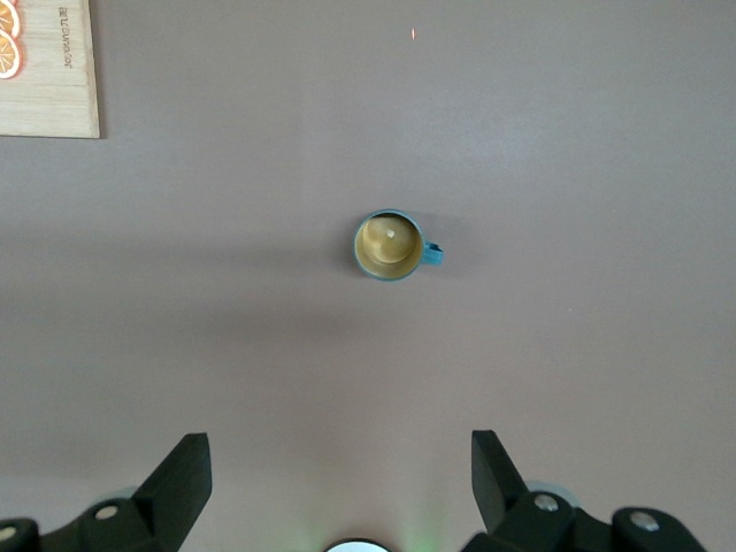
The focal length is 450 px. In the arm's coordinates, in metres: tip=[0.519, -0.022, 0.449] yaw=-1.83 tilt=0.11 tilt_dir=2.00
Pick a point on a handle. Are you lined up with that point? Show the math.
Handle: at (432, 253)
Going straight down, the gripper lands at: (388, 259)
Gap right in the picture ≈ 0.059 m
Gap up in the picture ≈ 0.011 m
Picture right, in the arm's axes = (cos(yaw), sin(yaw)) = (cos(-1.83), sin(-1.83)) = (-0.256, -0.967)
Picture up, in the arm's axes = (-sin(yaw), cos(yaw)) = (0.967, -0.256)
Move = gap right × picture right + gap up × picture up = 0.059 × (-0.256, -0.967) + 0.011 × (0.967, -0.256) = (-0.004, -0.060) m
Target = tip + move = (0.519, -0.022) + (-0.004, -0.060) = (0.515, -0.082) m
Length of the move = √((-0.004)² + (-0.060)²) = 0.060 m
Lined up (within 0.02 m)? 0.060 ≥ 0.02, so no
